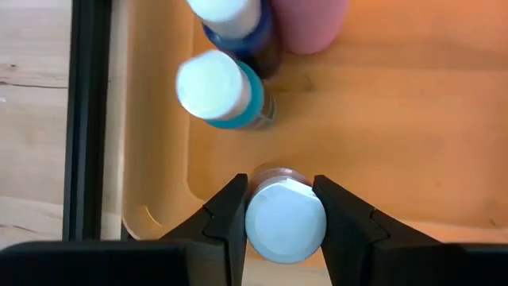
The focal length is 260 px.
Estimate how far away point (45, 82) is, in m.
0.231
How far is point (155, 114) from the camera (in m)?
0.184
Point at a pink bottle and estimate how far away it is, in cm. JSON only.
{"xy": [309, 18], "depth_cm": 13.1}
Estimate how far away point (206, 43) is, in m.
0.201
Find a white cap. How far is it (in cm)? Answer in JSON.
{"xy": [212, 79], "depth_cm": 9.8}
